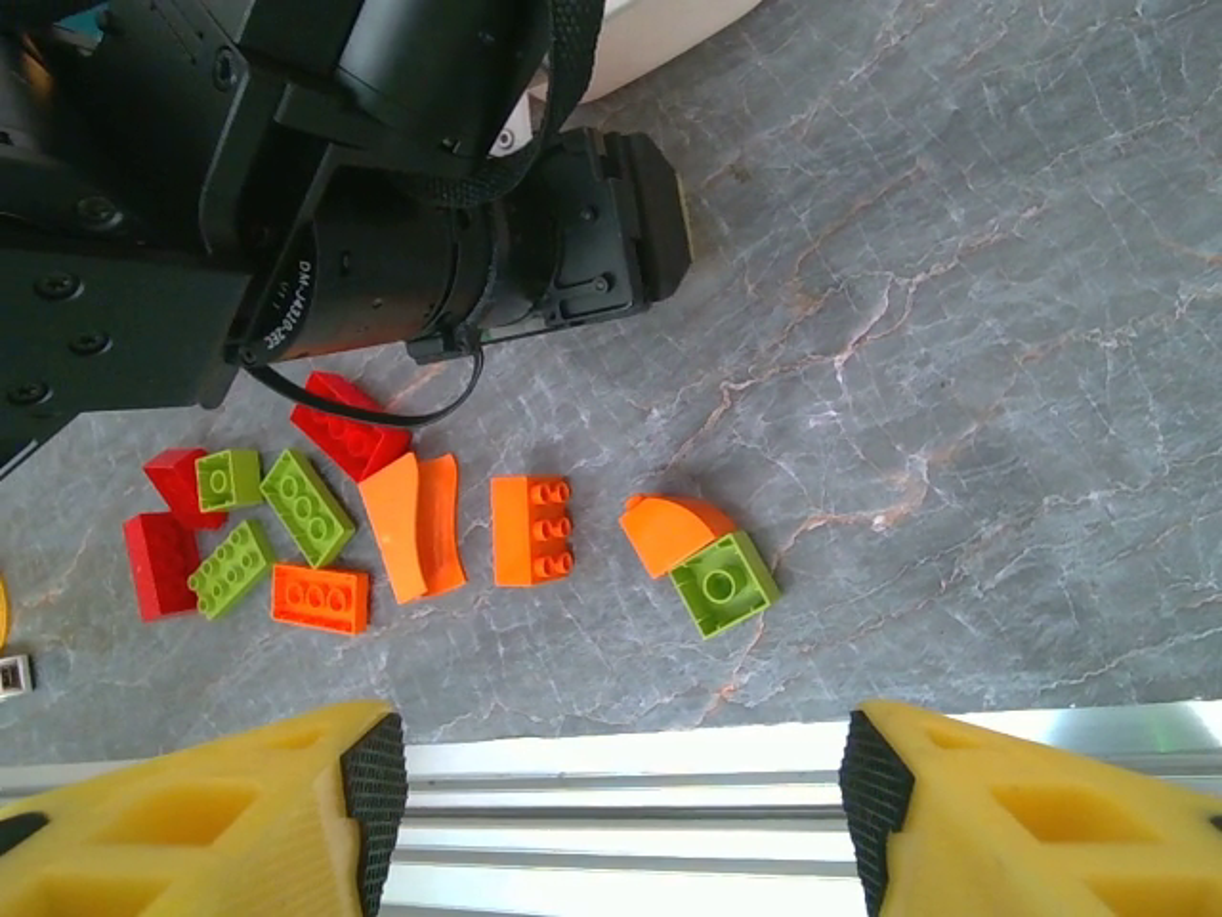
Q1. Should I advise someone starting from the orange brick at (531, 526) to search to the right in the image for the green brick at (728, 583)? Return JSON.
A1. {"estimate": "yes"}

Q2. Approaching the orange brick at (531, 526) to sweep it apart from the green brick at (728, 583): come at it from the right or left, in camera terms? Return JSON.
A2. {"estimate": "right"}

